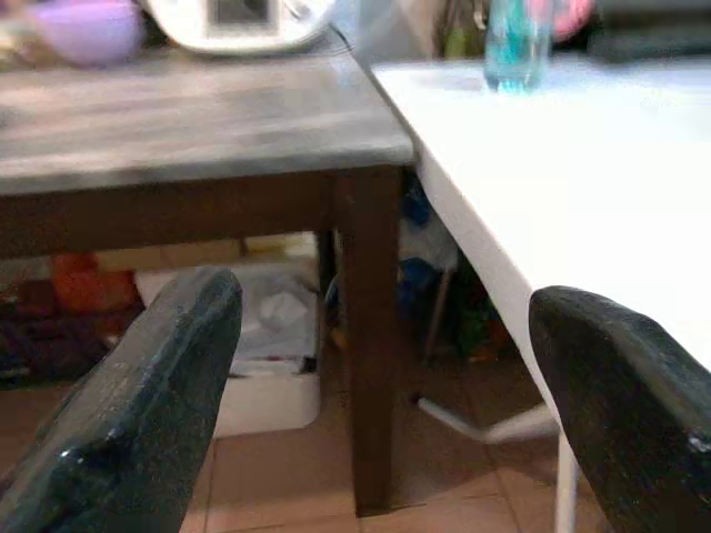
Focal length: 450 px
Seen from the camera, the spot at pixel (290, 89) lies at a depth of 52.8 centimetres.
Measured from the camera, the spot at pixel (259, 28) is 66.2 centimetres away.
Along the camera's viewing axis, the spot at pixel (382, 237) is 44.5 centimetres out.
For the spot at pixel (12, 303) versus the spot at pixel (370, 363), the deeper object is the spot at pixel (12, 303).
